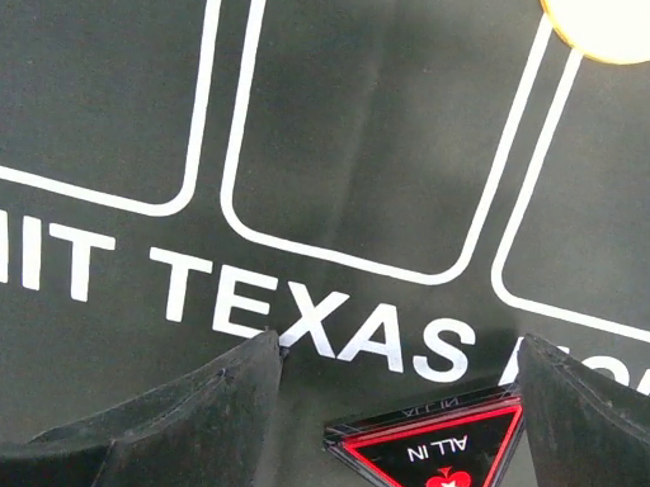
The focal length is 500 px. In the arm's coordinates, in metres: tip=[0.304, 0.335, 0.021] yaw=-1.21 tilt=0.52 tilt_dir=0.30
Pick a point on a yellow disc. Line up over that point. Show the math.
Yellow disc: pixel (620, 15)
Spot straight below the gripper: (396, 340)
Offset right in the picture ≈ 0.055 m
Offset up in the picture ≈ 0.089 m
Picture right, in the arm's axes = (cos(yaw), sin(yaw)) = (cos(-1.21), sin(-1.21)) = (0.353, -0.936)
Picture up, in the arm's axes = (-sin(yaw), cos(yaw)) = (0.936, 0.353)
Move = offset right × picture right + offset up × picture up = 0.055 × (0.353, -0.936) + 0.089 × (0.936, 0.353) = (0.103, -0.020) m
Goal = tip + move = (0.304, 0.335) + (0.103, -0.020) = (0.407, 0.315) m
Distance to move = √(0.103² + (-0.020)²) = 0.105 m
Lined up already (within 0.02 m)? 0.105 ≥ 0.02, so no
